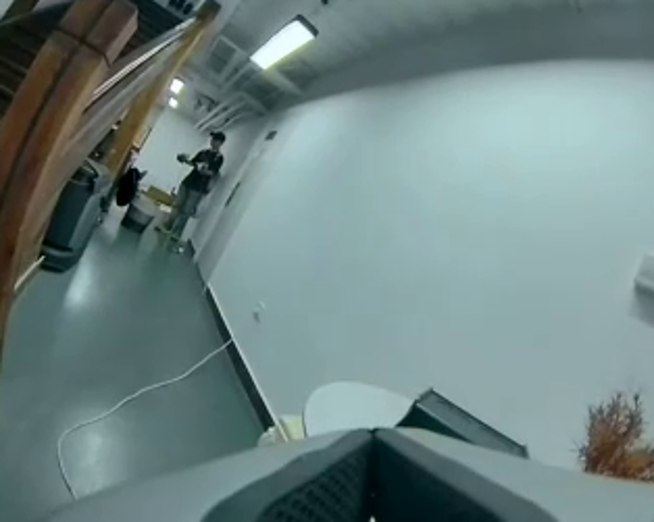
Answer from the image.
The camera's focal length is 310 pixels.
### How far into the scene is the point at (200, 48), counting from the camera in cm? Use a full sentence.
The distance from the camera to the point at (200, 48) comes out to 337 centimeters.

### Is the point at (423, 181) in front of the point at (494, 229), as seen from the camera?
Nope.

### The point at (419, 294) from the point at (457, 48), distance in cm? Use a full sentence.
The point at (419, 294) and the point at (457, 48) sit about 149 centimeters from each other.

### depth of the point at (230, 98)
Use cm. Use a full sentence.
From the lens, the point at (230, 98) is about 401 centimeters away.

